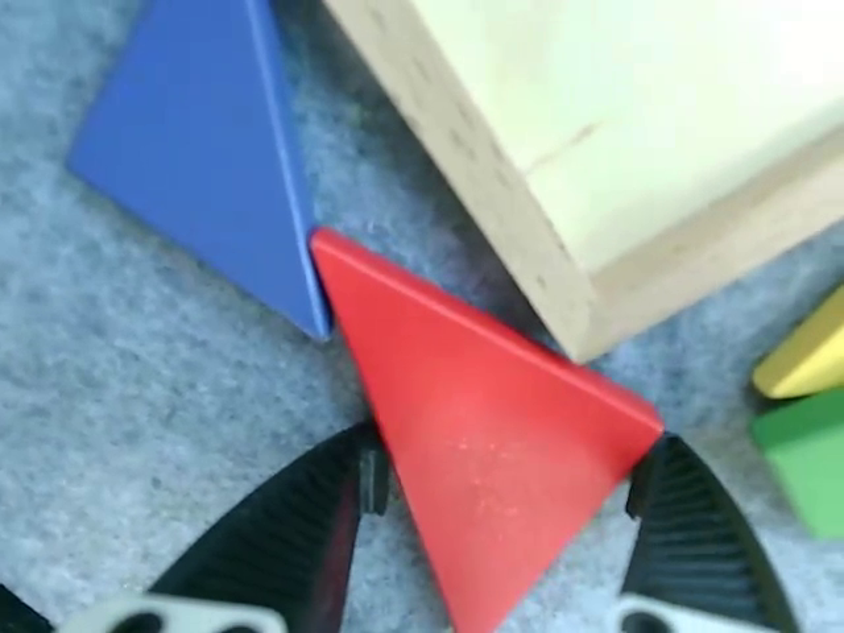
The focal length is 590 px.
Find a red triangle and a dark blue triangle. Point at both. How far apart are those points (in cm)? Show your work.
Red triangle: pixel (480, 421), depth ≈ 10.0 cm
Dark blue triangle: pixel (206, 139), depth ≈ 8.2 cm
Offset across the image ≈ 5.7 cm
Depth offset = 10.0 - 8.2 = 1.8 cm
Total distance = sqrt(offset across the image^2 + depth offset^2) = sqrt(5.7^2 + 1.8^2) = 6.0 cm
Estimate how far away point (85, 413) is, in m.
0.113
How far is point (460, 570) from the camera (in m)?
0.116
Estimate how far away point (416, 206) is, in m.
0.094
